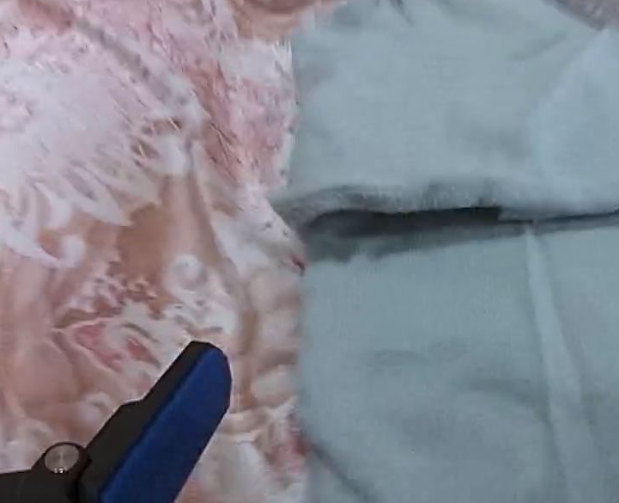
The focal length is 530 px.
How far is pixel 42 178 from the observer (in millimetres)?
174

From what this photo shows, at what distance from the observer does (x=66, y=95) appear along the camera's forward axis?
0.202m

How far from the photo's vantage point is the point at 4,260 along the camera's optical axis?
15.1 centimetres

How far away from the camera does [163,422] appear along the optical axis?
0.096 m

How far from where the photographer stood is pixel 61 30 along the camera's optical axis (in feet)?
0.777

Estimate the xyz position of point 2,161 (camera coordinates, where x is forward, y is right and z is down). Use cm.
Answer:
(17.7, -12.1, -3.0)

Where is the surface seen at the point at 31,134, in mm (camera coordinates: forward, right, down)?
(186, -113, -42)

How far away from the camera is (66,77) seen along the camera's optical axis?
0.210 metres

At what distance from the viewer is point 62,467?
0.264 feet

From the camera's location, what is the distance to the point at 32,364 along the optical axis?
13.9 centimetres

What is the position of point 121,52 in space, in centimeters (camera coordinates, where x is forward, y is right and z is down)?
(22.2, -9.1, -8.7)

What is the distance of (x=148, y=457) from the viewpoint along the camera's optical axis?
0.089 metres
